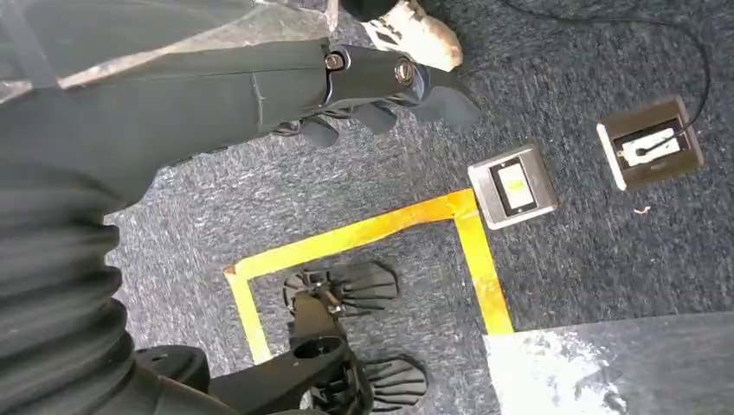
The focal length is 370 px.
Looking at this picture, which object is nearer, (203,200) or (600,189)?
(600,189)

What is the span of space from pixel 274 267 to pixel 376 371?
0.927 ft

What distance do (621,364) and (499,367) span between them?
0.19 m

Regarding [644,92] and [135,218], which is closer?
[644,92]

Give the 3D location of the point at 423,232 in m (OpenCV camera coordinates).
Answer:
(0.089, 0.040, 0.659)

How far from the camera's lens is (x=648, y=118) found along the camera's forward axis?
1.802 ft

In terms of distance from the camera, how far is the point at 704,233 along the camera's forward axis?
21.66 inches

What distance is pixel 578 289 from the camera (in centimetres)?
59.9

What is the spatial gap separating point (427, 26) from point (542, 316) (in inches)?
19.80

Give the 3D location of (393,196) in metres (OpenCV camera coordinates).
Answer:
(0.036, -0.023, 0.669)

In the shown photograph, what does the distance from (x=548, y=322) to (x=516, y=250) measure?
0.13m

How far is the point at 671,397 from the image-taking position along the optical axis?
0.58m

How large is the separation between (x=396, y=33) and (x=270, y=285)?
527mm

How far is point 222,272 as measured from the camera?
785 millimetres

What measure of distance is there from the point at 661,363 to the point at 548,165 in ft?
1.19

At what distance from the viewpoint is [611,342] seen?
0.59m

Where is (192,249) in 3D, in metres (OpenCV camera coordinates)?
(-0.392, 0.086, 0.799)

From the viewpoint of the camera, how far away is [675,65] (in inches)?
21.15

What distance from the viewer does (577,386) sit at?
614 millimetres

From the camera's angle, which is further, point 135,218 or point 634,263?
point 135,218

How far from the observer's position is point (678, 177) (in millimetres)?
550
